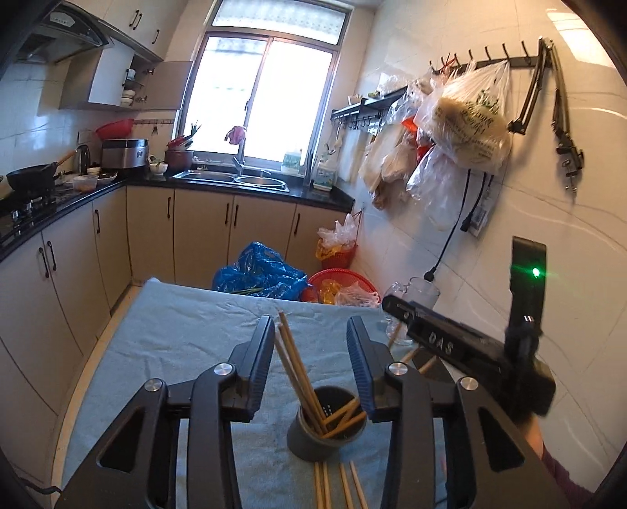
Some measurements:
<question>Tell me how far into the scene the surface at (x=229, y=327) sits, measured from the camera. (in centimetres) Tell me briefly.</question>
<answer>The surface at (x=229, y=327) is at a depth of 45.5 cm.</answer>
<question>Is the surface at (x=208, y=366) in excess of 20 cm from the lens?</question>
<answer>yes</answer>
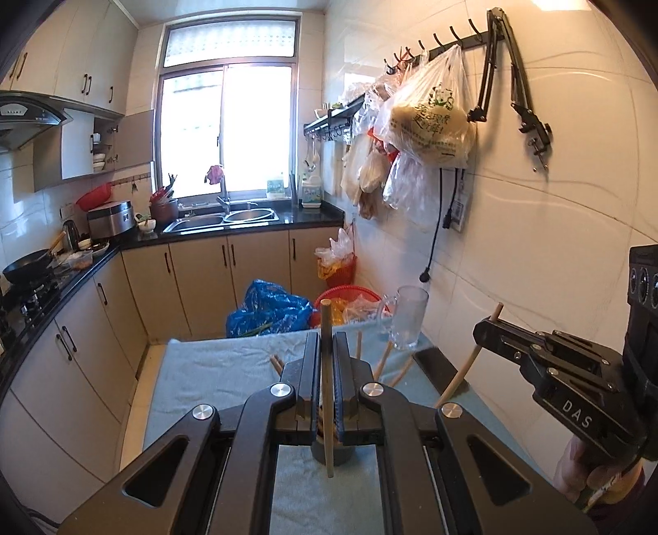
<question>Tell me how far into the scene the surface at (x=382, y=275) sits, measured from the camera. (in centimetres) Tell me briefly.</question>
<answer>The surface at (x=382, y=275) is at a depth of 114.7 cm.</answer>
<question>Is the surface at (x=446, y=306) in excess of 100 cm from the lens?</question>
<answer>no</answer>
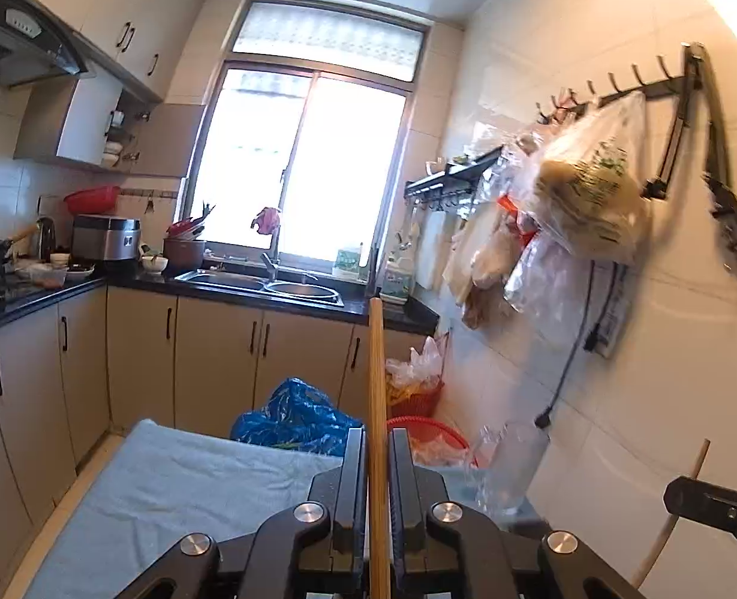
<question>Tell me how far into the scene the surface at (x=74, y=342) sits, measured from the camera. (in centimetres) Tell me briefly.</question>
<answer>The surface at (x=74, y=342) is at a depth of 105.9 cm.</answer>
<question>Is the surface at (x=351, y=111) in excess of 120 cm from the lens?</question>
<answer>yes</answer>
